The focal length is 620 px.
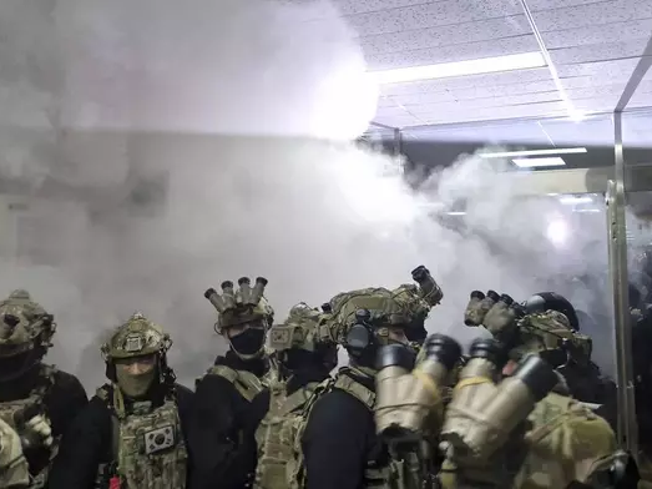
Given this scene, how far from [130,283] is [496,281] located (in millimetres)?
1263

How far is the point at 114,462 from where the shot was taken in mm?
1873

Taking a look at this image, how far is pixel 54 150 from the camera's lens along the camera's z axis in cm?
209

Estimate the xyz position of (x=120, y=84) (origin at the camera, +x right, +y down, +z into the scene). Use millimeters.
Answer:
(-710, -553, 2146)

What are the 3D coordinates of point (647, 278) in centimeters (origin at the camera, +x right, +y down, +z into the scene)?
(117, 12, 227)

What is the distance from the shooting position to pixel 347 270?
2.03 metres

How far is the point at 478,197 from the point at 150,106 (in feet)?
3.92

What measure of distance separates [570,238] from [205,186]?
4.29 feet

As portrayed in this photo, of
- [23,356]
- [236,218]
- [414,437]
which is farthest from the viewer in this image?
[236,218]

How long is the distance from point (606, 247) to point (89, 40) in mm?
1959

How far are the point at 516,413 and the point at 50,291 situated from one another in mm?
1507

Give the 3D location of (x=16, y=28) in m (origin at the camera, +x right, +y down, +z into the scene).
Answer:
(-1.00, -0.70, 2.00)

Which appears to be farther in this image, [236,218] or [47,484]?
[236,218]

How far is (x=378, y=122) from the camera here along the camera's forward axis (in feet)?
7.10

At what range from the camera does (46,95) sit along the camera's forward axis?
6.80 ft

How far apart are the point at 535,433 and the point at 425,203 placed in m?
0.87

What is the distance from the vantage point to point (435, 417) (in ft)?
5.07

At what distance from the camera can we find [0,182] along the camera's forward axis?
1.96 m

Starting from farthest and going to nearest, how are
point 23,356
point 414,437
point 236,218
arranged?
1. point 236,218
2. point 23,356
3. point 414,437

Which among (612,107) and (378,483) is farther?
(612,107)

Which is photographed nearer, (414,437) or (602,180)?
(414,437)

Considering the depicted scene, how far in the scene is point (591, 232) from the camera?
2.25 metres

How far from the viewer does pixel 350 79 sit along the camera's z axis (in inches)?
83.8
